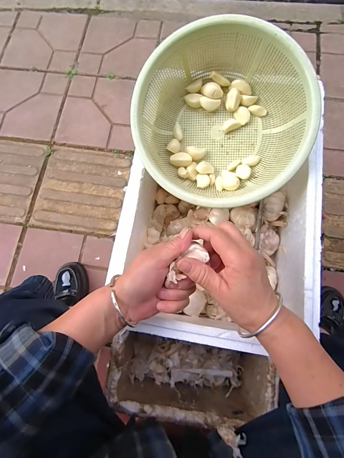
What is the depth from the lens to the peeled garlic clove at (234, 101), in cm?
41.9
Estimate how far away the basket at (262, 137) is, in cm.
39.9
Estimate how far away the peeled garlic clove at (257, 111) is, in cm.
42.4
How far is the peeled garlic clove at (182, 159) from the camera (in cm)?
43.0
